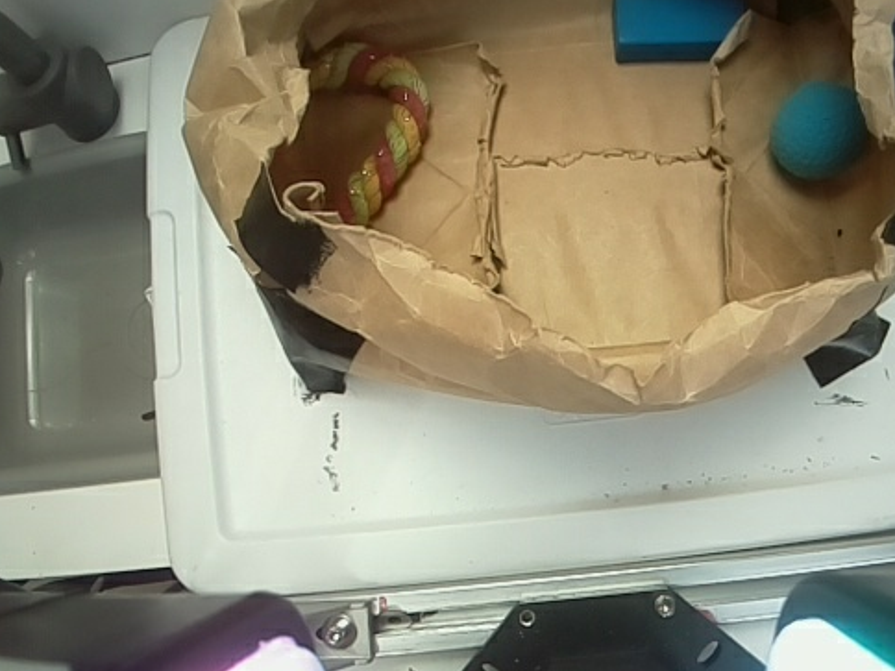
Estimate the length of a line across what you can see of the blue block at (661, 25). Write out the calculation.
Real span ≈ 5.7 cm
Opposite edges: (614, 25), (735, 25)
Span in the image = 735 - 614 = 121 px
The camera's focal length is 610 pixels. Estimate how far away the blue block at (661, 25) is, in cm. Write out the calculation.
Depth = focal length * real span / span in the image = 610 * 5.7 / 121 = 28.7 cm
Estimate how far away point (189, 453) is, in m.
0.288
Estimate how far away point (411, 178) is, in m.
0.285
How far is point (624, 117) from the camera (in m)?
0.285
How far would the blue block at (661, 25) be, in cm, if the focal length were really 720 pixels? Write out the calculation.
Depth = focal length * real span / span in the image = 720 * 5.7 / 121 = 33.9 cm
